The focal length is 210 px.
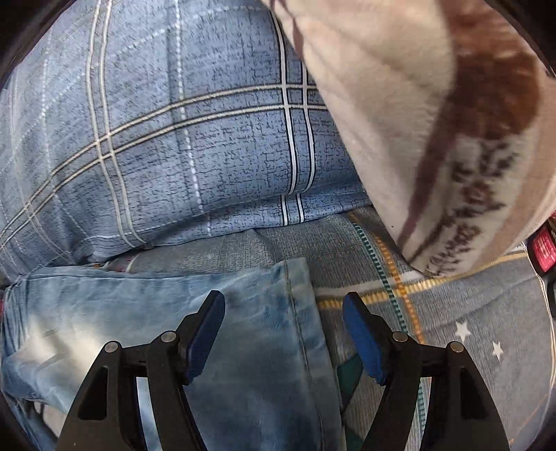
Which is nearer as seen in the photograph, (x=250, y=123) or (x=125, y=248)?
(x=250, y=123)

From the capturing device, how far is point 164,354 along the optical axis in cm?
6.2

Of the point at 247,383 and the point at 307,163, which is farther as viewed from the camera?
the point at 307,163

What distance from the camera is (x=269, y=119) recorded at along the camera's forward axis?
0.126 meters

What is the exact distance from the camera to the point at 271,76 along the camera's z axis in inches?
4.28

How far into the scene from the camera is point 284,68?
0.348 ft

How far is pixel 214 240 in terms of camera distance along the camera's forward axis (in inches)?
6.87

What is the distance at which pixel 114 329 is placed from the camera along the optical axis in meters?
0.124

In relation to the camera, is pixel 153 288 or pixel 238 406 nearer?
pixel 238 406

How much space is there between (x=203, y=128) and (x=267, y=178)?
5.8 centimetres

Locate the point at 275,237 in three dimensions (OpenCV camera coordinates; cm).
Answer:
(-0.5, 0.0, 17.0)

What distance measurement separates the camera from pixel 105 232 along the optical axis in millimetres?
157

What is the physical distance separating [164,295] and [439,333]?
0.647 feet

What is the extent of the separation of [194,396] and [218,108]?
177 millimetres

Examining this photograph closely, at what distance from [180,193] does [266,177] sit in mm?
66

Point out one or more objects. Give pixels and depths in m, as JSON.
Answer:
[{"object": "sheet", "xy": [452, 330], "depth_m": 0.100}, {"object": "jeans", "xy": [255, 335], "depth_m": 0.117}]

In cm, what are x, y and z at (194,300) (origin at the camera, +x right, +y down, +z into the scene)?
(-6.1, 4.5, 13.8)

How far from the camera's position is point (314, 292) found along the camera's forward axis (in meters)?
0.134
